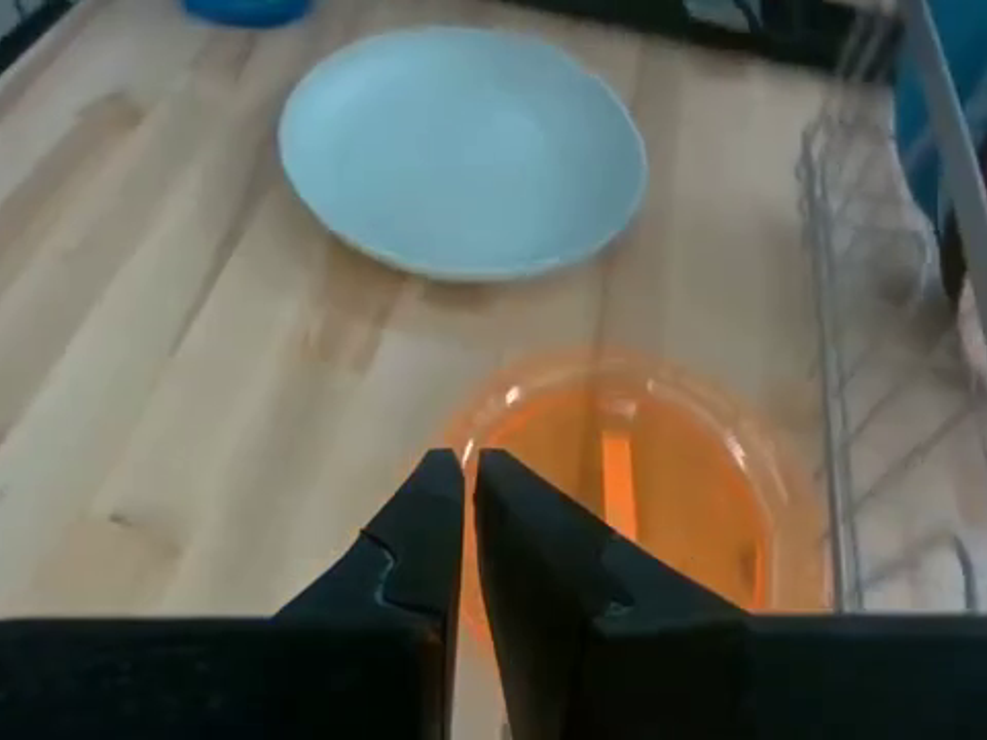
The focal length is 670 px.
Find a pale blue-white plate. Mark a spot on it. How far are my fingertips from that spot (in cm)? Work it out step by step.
Where the fingertips would meet: pixel (489, 478), depth ~ 10.9 cm
Pale blue-white plate: pixel (463, 151), depth ~ 37.7 cm
Forward = object depth - fingertip depth = 37.7 - 10.9 = 26.8 cm
Right of the fingertips ~ 1.1 cm
Down from the fingertips ~ -13.8 cm
Straight-line distance = sqrt(forward**2 + right**2 + down**2) = sqrt(26.8**2 + 1.1**2 + (-13.8)**2) = 30.2 cm
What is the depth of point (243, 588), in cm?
24.5
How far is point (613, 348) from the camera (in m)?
0.313
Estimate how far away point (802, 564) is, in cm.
26.2
